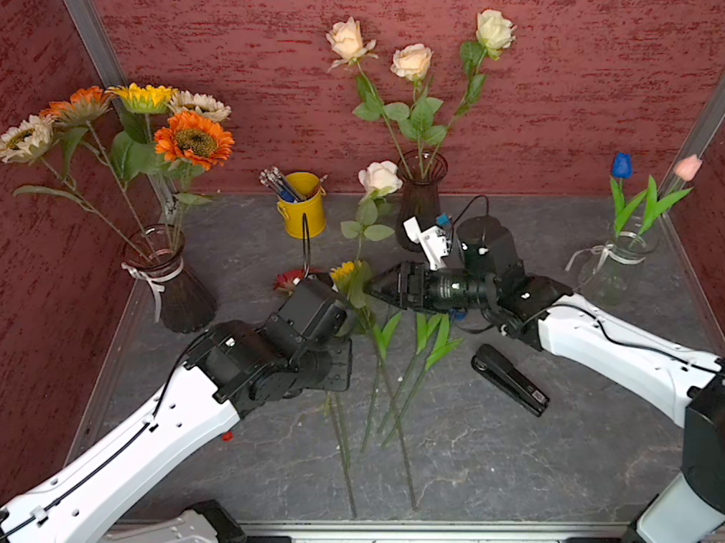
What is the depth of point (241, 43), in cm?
97.0
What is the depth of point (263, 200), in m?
1.235
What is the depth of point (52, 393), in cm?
85.6
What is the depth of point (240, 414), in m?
0.494
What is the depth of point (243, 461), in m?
0.854
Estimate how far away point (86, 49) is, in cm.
94.6
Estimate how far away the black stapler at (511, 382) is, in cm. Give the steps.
Edges: (476, 352), (546, 411)
Actual span ≈ 15.2 cm
Span in the image = √((546 - 476)² + (411 - 352)²) = 92 px
Focal length ≈ 520 px
Depth = focal length · actual span / span in the image = 520 · 15.2 / 92 = 85.9 cm
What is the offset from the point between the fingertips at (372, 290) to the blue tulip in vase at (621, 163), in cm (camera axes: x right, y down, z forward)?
41.9, -20.8, 10.0
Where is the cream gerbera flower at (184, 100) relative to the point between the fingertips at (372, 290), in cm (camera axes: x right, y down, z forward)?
-29.1, -29.1, 1.6
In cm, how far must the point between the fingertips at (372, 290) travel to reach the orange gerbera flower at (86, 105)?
49.2
